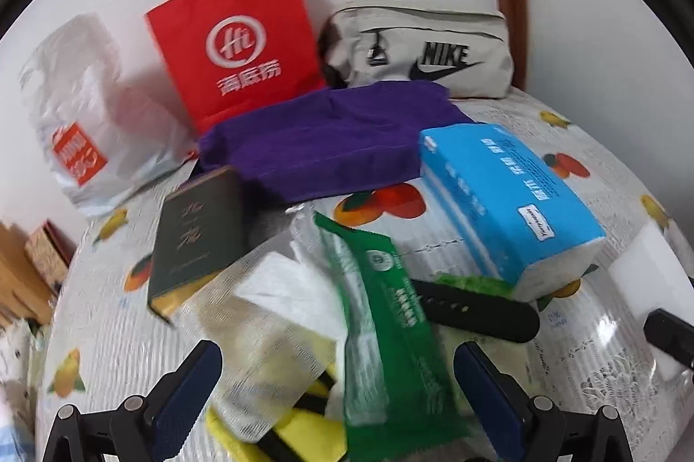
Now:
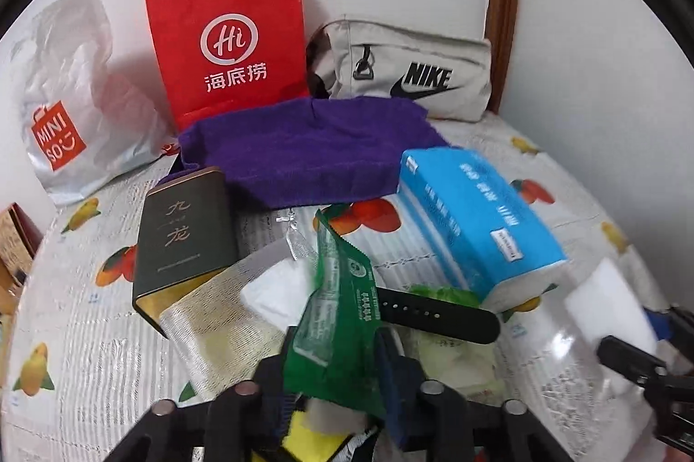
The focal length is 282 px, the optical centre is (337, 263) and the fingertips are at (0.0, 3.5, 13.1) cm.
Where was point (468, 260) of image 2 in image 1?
[495, 242]
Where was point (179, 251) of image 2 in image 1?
[190, 251]
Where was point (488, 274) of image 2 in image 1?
[517, 256]
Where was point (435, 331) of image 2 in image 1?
[465, 327]
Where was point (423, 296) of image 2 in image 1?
[450, 285]
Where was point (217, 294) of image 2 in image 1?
[223, 292]
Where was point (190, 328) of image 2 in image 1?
[199, 326]
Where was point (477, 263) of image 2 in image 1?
[505, 245]
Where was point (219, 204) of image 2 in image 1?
[231, 203]
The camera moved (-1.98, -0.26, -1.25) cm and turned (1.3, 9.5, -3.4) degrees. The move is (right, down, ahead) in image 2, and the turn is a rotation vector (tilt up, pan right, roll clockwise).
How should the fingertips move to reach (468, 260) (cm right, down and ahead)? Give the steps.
Same point in image 1: (495, 242)
Lens distortion: too large to triangulate
Depth by eye ≈ 18.2 cm
Right of the camera ≈ 9.2 cm
Down from the camera ≈ -0.2 cm
From the fingertips = (right, down, depth) - fingertips = (9.2, -0.2, 18.2) - (0.0, 3.5, 13.1) = (9.2, -3.7, 5.1) cm
Between the fingers? no
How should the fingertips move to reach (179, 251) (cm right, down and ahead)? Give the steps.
Same point in image 1: (190, 251)
Lens distortion: noticeable, but triangulation still works here
Without the rotation = (190, 251) rotated by (-1.3, -9.5, 3.4) degrees = (125, 245)
Parallax in x = 125 - 179 = -54 px
Pixels from centre = 125 - 337 = -212 px
Depth = (focal length × move right - pixels from centre × move ahead) / parallax = (282 × (-1.98) - (-212) × (-1.25)) / (-54) = (-558.36 - 265) / (-54) = -823.36 / (-54) = 15.2 cm
Right of the camera ≈ -9.7 cm
Down from the camera ≈ -0.7 cm
From the fingertips = (right, down, depth) - fingertips = (-9.7, -0.7, 15.2) - (0.0, 3.5, 13.1) = (-9.7, -4.2, 2.1) cm
Between the fingers? no
